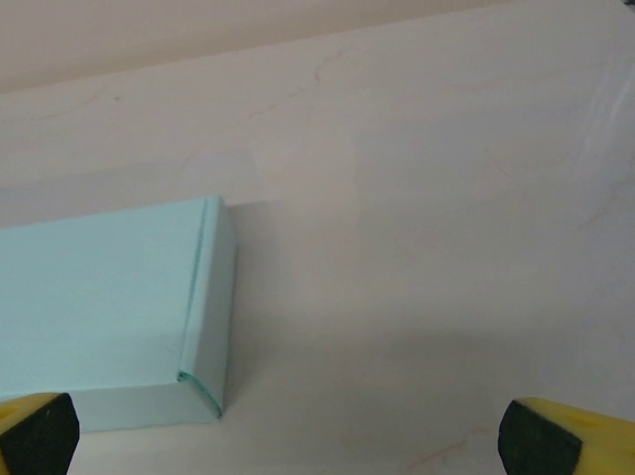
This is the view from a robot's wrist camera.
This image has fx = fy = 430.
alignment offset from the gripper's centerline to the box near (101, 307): Left 0.081 metres; down 0.030 metres.
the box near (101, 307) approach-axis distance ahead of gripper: 0.090 metres.
